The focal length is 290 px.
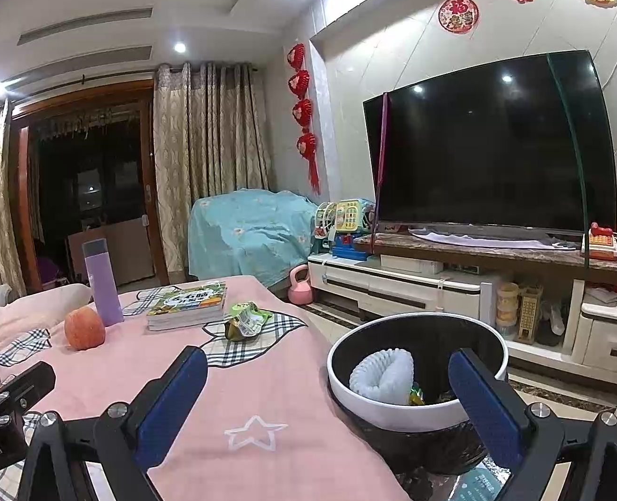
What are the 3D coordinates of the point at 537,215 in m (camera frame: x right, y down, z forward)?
(0.872, -0.148, 0.857)

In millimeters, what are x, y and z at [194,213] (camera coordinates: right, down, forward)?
(-979, -325, 2350)

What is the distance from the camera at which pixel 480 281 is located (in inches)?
38.61

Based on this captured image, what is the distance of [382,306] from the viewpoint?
4.538 feet

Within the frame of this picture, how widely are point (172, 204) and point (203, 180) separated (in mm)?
359

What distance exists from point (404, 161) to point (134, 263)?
3527mm

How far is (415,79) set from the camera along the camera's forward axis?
4.463ft

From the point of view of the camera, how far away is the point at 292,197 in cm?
223.8

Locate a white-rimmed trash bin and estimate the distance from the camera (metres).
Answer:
(419, 414), 0.195 metres

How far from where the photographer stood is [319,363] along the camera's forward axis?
0.344 metres

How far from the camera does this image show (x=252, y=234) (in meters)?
1.909

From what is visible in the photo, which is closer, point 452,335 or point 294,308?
point 452,335

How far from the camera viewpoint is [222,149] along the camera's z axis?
2579 millimetres

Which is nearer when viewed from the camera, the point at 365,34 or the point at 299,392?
the point at 299,392

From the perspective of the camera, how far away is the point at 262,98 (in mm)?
2740

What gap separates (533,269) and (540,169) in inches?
15.65

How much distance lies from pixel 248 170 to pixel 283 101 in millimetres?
757

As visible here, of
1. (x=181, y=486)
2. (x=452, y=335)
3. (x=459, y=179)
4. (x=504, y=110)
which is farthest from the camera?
(x=459, y=179)
